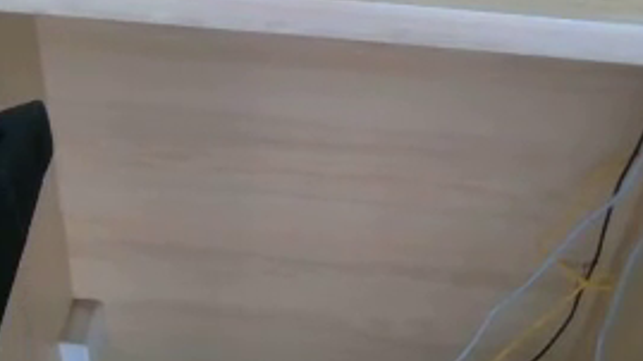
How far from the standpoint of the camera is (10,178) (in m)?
0.11

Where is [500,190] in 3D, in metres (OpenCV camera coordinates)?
(0.214, 0.012, 0.955)

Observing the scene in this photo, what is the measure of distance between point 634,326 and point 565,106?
0.969 ft

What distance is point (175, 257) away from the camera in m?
1.04

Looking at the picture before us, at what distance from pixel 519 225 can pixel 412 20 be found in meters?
0.70

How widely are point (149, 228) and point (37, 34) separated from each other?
30.0cm

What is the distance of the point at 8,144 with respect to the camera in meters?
0.12

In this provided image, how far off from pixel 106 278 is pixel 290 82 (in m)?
0.42

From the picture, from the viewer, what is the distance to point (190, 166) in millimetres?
938

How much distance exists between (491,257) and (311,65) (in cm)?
36.7

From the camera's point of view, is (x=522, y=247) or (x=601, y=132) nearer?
(x=601, y=132)

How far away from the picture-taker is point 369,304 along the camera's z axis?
1095 millimetres

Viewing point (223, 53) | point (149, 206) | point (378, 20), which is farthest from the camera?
point (149, 206)

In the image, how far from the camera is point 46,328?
0.97 metres

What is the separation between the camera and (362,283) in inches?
42.03

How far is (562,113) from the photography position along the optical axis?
88.2cm

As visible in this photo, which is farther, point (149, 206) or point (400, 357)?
point (400, 357)

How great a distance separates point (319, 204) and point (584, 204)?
32.4 cm

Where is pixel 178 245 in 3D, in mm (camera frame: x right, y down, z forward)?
(-193, 86, 1028)

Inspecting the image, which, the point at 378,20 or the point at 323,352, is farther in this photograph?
the point at 323,352

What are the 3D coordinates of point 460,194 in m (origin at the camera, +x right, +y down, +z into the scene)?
(0.166, 0.018, 0.962)

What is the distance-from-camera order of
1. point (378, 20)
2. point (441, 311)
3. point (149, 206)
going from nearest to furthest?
point (378, 20) < point (149, 206) < point (441, 311)

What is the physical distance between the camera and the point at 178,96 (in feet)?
2.86
